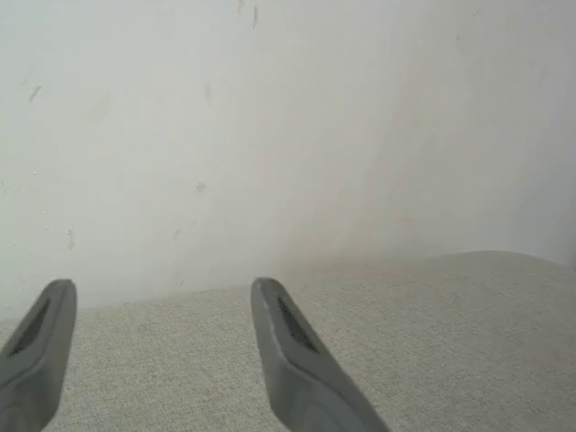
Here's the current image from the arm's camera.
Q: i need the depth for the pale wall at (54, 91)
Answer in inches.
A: about 12.0in
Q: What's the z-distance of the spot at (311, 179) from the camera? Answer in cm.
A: about 49.8cm
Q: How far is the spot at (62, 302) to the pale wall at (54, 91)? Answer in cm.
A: about 27.8cm
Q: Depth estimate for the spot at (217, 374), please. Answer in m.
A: about 0.263m
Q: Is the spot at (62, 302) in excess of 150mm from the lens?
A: no
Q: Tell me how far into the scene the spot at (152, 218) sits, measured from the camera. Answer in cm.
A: about 40.4cm
